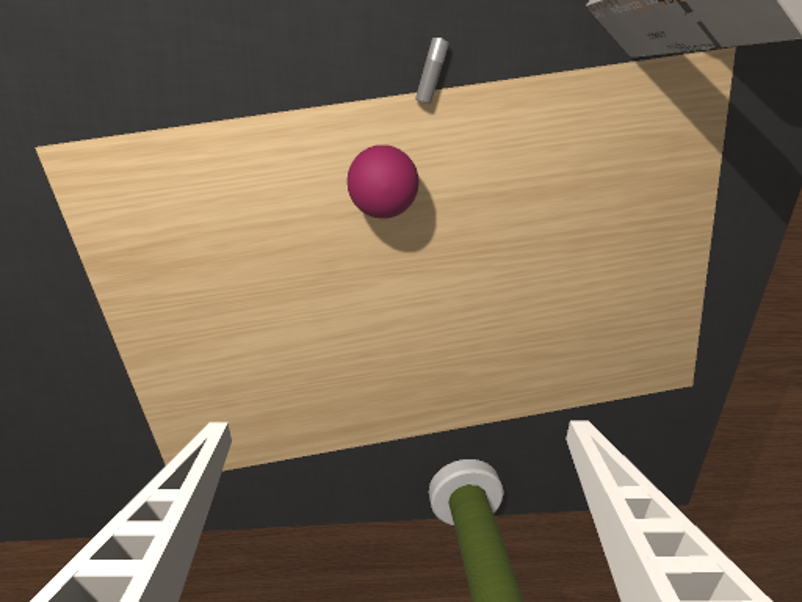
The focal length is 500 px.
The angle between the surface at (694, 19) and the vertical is 0 deg.
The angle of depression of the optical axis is 66 deg.
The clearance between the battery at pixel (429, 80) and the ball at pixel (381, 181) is 4.5cm.
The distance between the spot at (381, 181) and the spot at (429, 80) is 10.0cm.
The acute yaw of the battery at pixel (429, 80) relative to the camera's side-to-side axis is 73 deg.
